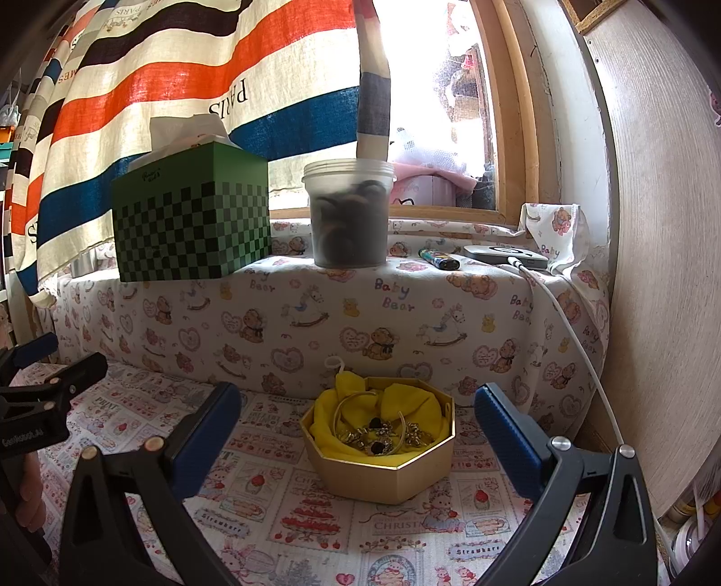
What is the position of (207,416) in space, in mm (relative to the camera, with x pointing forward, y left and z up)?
(77, 51, -38)

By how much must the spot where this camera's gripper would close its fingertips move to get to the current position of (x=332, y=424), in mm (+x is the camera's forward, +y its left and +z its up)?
(88, 24, -65)

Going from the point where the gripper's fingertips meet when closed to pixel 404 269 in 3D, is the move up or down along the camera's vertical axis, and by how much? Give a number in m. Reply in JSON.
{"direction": "up", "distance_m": 0.069}

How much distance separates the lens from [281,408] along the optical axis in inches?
10.57

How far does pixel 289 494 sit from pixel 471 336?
0.681ft

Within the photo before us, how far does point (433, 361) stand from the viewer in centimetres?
26.2

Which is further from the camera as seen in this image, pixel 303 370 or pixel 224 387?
pixel 303 370

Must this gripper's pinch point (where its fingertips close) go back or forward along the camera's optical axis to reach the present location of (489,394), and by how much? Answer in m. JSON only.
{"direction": "back", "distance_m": 0.037}

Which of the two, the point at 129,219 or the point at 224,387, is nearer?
the point at 224,387

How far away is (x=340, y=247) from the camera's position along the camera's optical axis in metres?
0.26

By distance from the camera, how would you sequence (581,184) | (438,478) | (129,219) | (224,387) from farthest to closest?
(581,184) → (129,219) → (438,478) → (224,387)

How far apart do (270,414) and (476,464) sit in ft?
0.67

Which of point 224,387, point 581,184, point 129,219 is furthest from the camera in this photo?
point 581,184

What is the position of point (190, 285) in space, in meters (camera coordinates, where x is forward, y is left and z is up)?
(0.265, 0.186, 0.021)

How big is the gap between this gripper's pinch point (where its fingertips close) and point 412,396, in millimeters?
121

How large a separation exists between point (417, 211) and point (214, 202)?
270 millimetres

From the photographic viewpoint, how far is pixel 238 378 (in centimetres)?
29.6

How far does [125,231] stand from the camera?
0.23 meters

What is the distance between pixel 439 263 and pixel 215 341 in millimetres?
256

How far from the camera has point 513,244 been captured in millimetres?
325

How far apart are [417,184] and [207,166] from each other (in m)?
0.31

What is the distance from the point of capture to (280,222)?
35.2 cm

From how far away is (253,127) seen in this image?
282 mm

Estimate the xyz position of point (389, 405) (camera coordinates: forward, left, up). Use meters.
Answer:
(0.231, -0.026, -0.089)

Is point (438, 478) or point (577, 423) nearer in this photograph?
point (438, 478)

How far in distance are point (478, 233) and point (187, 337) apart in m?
0.39

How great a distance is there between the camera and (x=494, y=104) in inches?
12.28
